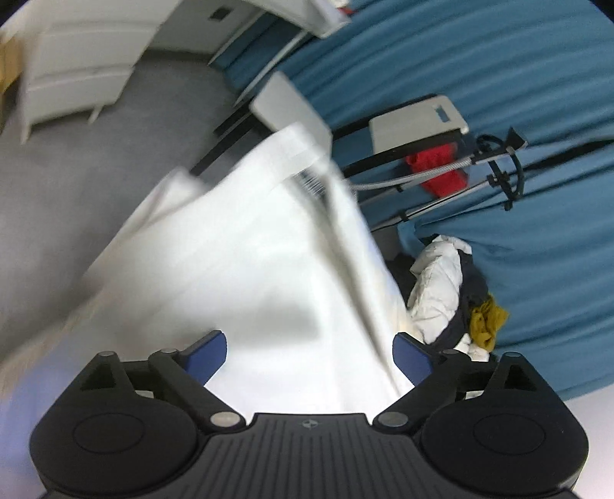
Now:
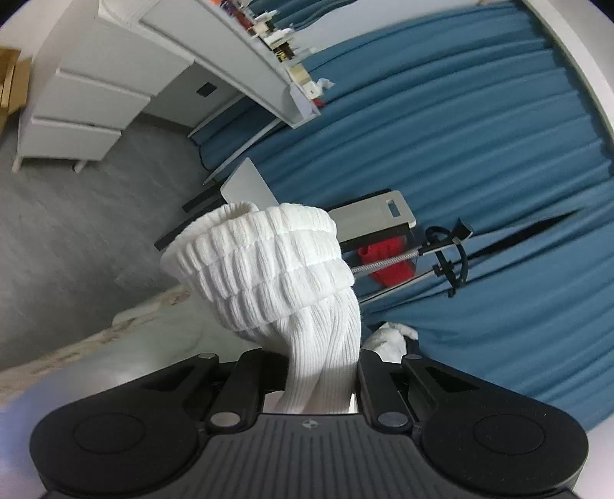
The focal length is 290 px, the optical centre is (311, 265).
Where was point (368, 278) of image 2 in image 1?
[419, 188]
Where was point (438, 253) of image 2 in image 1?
[491, 163]
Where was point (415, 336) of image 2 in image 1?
[469, 250]
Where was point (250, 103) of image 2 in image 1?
[271, 19]
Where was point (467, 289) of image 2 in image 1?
[522, 203]
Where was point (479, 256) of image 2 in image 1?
[534, 168]
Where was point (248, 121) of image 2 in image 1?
[272, 38]
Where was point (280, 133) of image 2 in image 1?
[308, 45]
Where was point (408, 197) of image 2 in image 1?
[455, 103]
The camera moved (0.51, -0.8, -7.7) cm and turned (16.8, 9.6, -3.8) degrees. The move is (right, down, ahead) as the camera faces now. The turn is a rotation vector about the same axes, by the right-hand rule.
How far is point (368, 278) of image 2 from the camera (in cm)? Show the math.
Same point in image 1: (419, 188)
Lens distortion: too large to triangulate
Estimated depth ≈ 154.1 cm
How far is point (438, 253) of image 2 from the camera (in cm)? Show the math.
Same point in image 1: (491, 163)
Lens distortion: too large to triangulate
Estimated depth ≈ 126.1 cm
